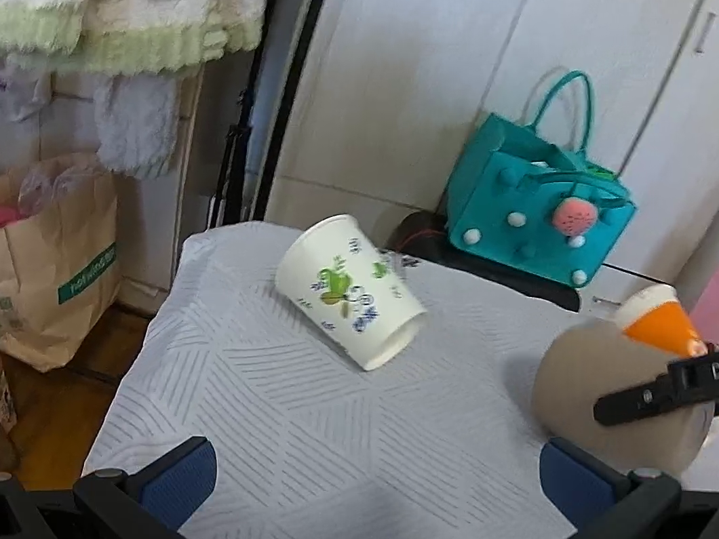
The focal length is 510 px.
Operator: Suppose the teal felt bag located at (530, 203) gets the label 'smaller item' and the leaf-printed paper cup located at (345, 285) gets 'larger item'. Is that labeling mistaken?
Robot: yes
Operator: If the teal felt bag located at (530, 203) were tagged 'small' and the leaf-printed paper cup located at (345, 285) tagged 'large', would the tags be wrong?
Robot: yes
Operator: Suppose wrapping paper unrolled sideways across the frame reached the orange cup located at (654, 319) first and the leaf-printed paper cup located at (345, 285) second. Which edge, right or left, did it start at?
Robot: right
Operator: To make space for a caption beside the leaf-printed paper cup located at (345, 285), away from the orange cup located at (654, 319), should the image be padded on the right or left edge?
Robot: left
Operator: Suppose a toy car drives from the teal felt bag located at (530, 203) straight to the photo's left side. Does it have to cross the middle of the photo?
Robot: yes
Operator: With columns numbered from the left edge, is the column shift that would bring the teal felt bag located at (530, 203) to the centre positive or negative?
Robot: negative
